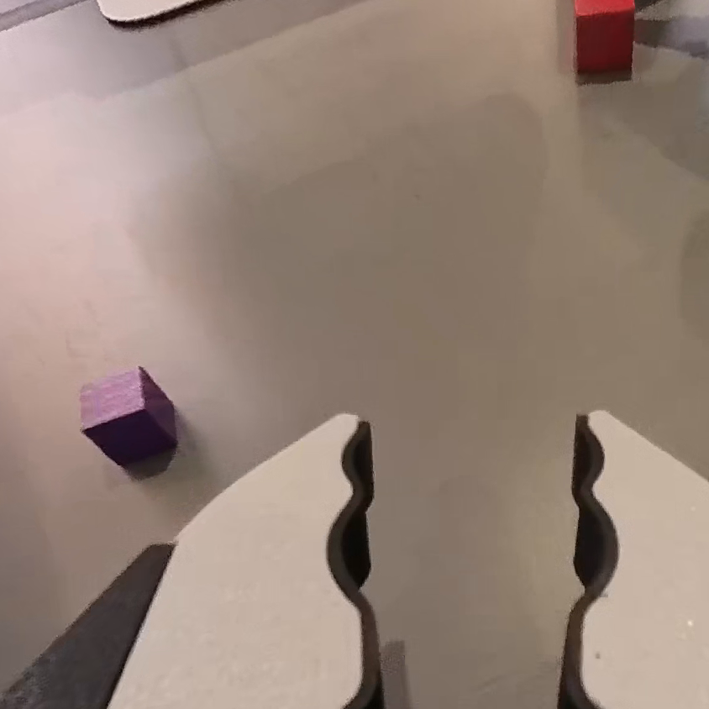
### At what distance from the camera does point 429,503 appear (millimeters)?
Along the camera's viewing axis, point 429,503 is 193 mm out.

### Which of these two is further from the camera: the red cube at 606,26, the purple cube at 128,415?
Between the purple cube at 128,415 and the red cube at 606,26, the one that lies farther from the camera is the red cube.

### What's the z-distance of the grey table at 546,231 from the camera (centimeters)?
From the lens, the grey table at 546,231 is about 25.8 cm away.

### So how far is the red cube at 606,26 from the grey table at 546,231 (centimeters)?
Between the red cube at 606,26 and the grey table at 546,231, the distance is 11.0 cm.

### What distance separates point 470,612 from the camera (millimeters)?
The range from the camera to point 470,612 is 167 mm.

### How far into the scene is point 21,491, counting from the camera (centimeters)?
In camera coordinates, point 21,491 has a depth of 24.1 cm.

